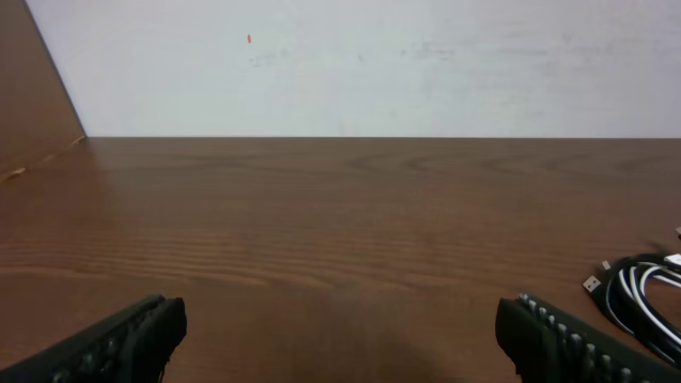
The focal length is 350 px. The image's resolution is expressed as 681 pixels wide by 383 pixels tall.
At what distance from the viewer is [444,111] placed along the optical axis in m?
0.579

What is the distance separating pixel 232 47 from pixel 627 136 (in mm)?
669

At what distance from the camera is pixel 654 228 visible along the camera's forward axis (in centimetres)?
37.8

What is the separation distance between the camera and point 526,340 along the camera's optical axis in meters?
0.081

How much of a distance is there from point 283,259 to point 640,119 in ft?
2.015

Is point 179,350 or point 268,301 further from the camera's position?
point 268,301

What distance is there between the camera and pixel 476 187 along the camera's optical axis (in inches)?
18.15

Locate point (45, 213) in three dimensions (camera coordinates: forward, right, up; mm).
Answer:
(445, -380, -28)

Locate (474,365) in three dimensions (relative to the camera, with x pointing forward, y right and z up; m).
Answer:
(0.253, 0.098, -0.128)

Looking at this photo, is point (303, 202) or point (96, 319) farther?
point (303, 202)

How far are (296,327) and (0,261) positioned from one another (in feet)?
1.108

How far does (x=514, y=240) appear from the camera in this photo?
368 mm

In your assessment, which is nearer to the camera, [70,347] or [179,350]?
[70,347]

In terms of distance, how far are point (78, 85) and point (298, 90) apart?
15.41 inches

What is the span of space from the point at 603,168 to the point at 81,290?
660 mm

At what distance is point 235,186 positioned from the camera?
486mm

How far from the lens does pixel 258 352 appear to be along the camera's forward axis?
0.879 feet

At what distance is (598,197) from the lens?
43.2cm

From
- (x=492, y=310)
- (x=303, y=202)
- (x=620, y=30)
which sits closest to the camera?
(x=492, y=310)

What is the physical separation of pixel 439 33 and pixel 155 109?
0.499 metres

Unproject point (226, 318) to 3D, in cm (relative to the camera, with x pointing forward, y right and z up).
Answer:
(29.6, -9.8, -10.8)

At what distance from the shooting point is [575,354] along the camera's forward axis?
0.217 ft

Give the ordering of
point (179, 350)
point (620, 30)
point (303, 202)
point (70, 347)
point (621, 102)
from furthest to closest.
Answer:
point (621, 102) > point (620, 30) > point (303, 202) > point (179, 350) > point (70, 347)
